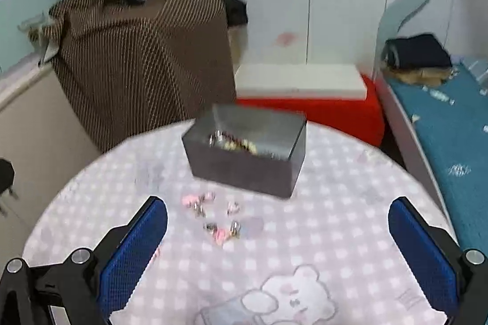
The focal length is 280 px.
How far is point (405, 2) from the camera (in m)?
1.195
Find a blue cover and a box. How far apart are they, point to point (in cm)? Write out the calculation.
Blue cover: pixel (486, 172), depth ≈ 68.4 cm
Box: pixel (278, 134), depth ≈ 39.6 cm
Gap in the image plane ≈ 68.5 cm
Depth gap = 68.4 − 39.6 = 28.8 cm
Total distance = √(gap in the image plane² + depth gap²) = √(68.5² + 28.8²) = 74.3 cm
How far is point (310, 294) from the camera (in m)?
0.227
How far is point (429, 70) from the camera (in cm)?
112.6
